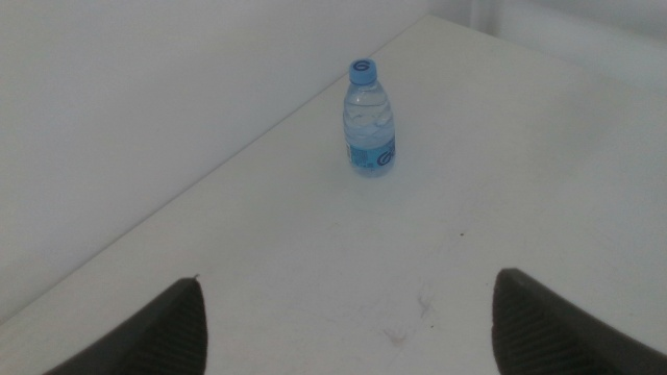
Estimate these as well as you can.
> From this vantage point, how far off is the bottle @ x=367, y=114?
roughly 55.8 cm
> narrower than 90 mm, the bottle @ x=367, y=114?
yes
